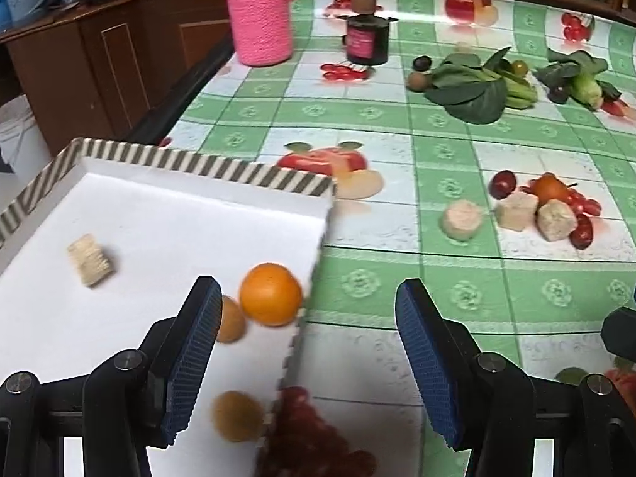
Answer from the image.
The distance from the camera to the brown round fruit @ <233, 321> is 193 mm.
Looking at the white tray and the orange @ <268, 293>, what sits nearer the lens is the orange.
The true width of the orange @ <268, 293> is 33 mm.
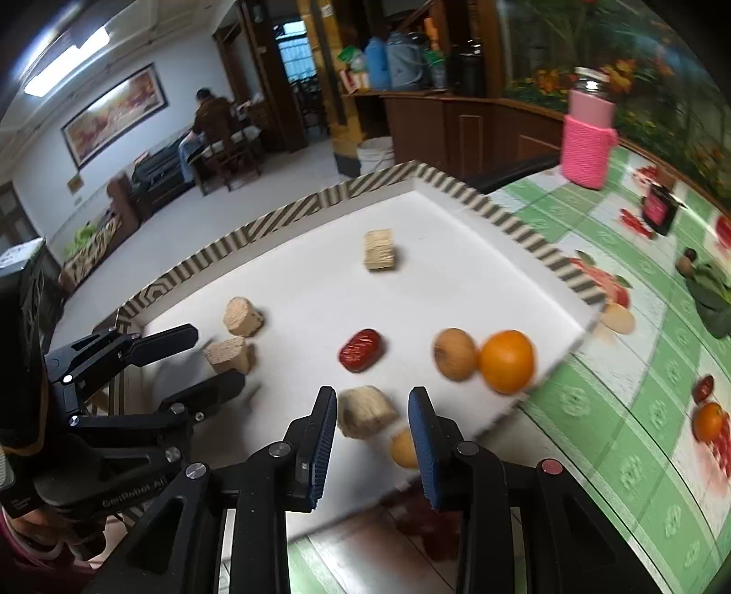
The distance from the camera to the red date @ <361, 351> is 162 mm.
The true width of the red date @ <361, 351> is 28 mm.
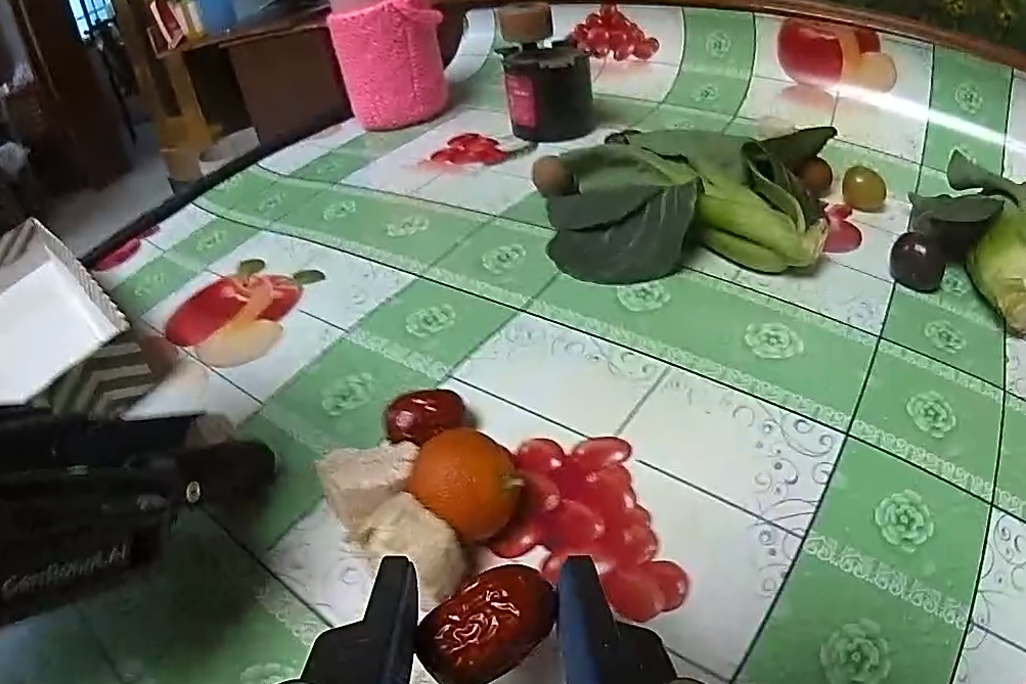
The distance from the camera to the wrinkled red date @ <489, 626> is 112 mm.
The true width of the wrinkled red date @ <489, 626> is 18 mm.
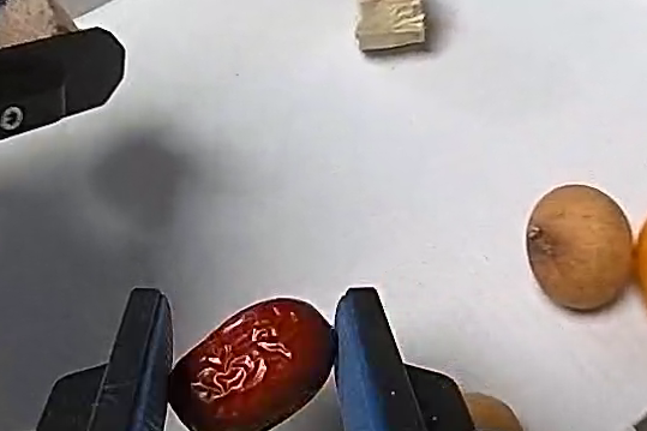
The distance from the camera to the wrinkled red date @ <263, 364> is 112 mm.
